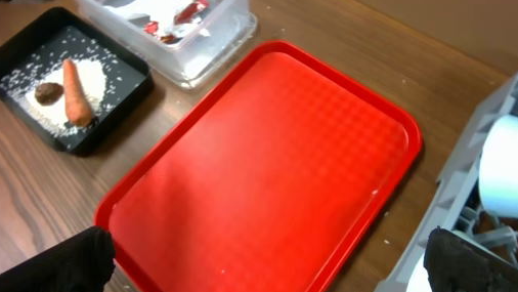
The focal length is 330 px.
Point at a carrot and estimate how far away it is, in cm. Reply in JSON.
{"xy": [77, 106], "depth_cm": 49.8}
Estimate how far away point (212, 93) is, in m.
0.523
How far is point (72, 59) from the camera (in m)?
0.587
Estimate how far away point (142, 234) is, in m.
0.444
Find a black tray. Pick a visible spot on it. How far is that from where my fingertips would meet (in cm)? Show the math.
Where the fingertips would meet: pixel (267, 244), depth ~ 9.5 cm
Black tray: pixel (58, 37), depth ~ 61.5 cm
Ahead = object depth - fingertip depth = 61.5 - 9.5 = 52.0 cm
Right of the fingertips ~ -39.0 cm
Down from the fingertips ~ -19.3 cm
Total distance = sqrt(ahead**2 + right**2 + down**2) = sqrt(52.0**2 + (-39.0)**2 + (-19.3)**2) = 67.8 cm
